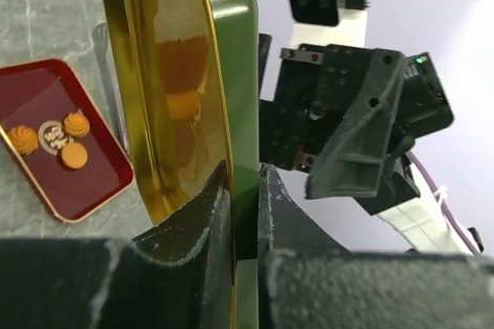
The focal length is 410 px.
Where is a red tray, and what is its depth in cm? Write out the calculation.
Pixel: (31, 94)
Endpoints: (13, 66), (101, 205)
Span in the image = √((101 - 13)² + (205 - 66)²) = 165 px
Real span ≈ 24.3 cm
Depth = focal length · real span / span in the image = 410 · 24.3 / 165 = 60.4 cm
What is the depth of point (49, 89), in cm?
63.6
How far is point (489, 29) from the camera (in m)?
0.762
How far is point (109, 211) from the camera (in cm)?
63.5
